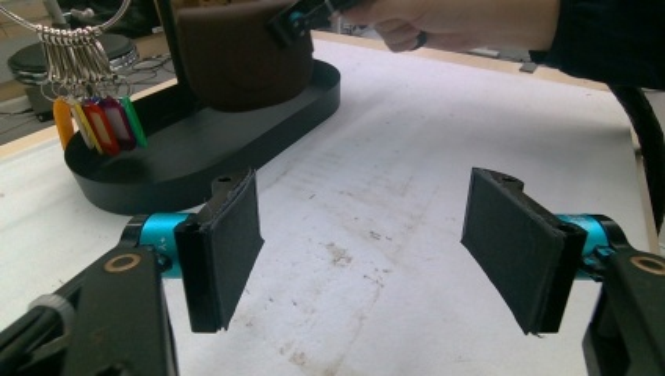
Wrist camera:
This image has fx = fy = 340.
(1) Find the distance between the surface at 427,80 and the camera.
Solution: 45.8 cm
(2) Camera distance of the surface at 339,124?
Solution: 36.4 cm
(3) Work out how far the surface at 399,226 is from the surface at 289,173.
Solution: 10.7 cm
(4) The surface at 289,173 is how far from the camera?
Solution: 29.6 cm
